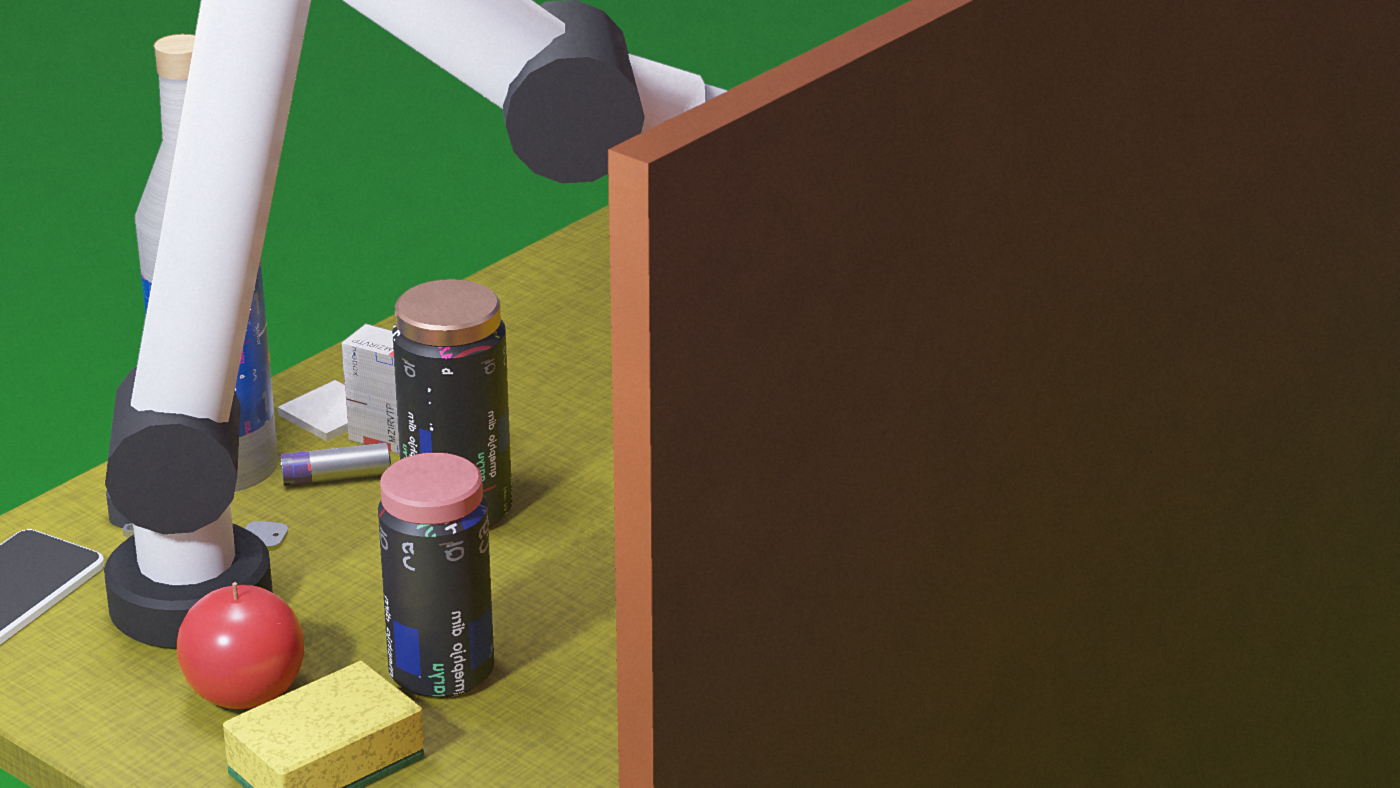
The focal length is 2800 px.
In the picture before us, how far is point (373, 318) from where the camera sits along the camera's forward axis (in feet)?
11.245

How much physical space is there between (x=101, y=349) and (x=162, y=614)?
1.751m

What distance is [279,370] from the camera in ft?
10.875

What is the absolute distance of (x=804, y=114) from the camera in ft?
3.733

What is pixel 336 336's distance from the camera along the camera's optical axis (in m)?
3.387

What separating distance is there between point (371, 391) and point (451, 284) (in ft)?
0.450

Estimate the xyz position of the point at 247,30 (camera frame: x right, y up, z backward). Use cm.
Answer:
(-24.4, 19.6, -150.8)

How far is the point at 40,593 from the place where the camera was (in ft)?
5.633

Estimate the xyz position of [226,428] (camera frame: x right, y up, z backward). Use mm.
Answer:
(-277, -20, -1640)

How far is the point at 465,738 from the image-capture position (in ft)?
5.262

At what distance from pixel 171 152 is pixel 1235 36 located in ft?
2.227

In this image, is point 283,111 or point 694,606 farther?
point 283,111

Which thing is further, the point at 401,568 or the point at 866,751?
the point at 401,568

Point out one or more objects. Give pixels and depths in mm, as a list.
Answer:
- sponge (326, 734): 1547 mm

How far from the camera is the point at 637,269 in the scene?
1.093m

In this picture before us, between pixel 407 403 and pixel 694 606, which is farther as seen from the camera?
pixel 407 403

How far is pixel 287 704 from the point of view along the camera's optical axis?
1571mm

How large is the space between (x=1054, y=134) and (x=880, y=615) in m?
0.240
